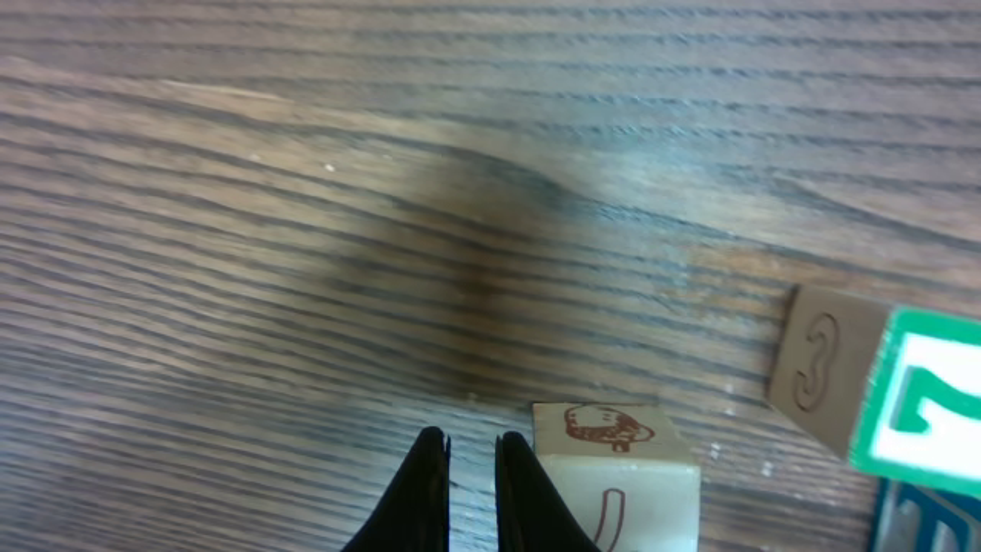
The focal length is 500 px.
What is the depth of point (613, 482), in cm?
8.9
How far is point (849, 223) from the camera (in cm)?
11.0
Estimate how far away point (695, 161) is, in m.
0.112
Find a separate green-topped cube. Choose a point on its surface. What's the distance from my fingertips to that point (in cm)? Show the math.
Where the fingertips would meet: at (484, 456), depth ≈ 9.5 cm
Separate green-topped cube: at (877, 374), depth ≈ 8.3 cm
Forward = object depth - fingertip depth = 8.3 - 9.5 = -1.2 cm
Right of the fingertips ≈ 6.6 cm
Down from the fingertips ≈ -1.8 cm
Distance = √(forward² + right² + down²) = √((-1.2)² + 6.6² + (-1.8)²) = 6.9 cm
